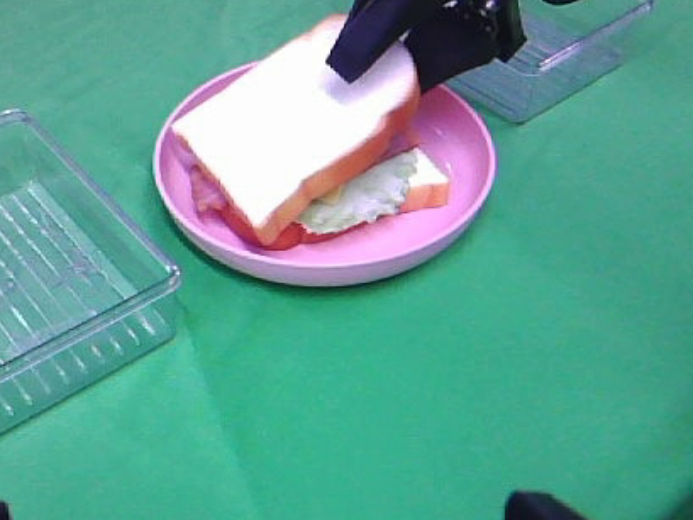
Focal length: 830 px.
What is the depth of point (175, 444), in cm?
42.3
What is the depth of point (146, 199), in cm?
54.6
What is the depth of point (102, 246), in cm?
50.8
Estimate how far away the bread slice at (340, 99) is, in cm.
47.3
